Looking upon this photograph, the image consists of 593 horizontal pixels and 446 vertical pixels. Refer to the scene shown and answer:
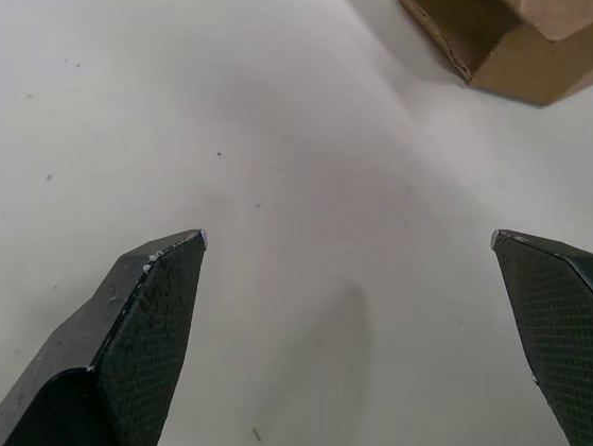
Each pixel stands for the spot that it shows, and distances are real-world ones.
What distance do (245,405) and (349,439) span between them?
28mm

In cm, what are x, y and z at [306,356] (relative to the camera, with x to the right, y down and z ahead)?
(0.3, 3.5, 11.2)

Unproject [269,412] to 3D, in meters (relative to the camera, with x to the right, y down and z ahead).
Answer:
(-0.006, 0.046, 0.103)

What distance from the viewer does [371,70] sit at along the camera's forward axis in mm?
167

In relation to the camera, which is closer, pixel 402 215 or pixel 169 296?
pixel 169 296

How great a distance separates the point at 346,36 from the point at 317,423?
14.5 centimetres

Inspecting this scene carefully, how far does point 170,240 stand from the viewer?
8.6cm

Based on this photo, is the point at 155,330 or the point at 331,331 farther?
the point at 331,331

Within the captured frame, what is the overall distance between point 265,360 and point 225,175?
0.186 feet

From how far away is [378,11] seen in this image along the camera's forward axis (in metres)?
0.185

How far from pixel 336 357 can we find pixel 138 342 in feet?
0.203

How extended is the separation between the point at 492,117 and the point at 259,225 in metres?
0.115

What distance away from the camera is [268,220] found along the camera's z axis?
5.02 inches

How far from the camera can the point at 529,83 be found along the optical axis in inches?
6.61

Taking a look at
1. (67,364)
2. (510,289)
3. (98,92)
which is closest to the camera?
(67,364)

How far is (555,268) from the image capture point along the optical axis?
0.248 feet

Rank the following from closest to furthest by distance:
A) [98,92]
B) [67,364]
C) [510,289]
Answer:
[67,364]
[510,289]
[98,92]

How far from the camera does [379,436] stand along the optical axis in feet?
0.354

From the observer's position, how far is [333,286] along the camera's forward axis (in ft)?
0.404

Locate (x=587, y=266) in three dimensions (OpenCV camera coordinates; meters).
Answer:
(0.051, 0.008, 0.071)

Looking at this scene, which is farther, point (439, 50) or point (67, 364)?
point (439, 50)

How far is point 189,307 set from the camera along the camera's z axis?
0.322ft
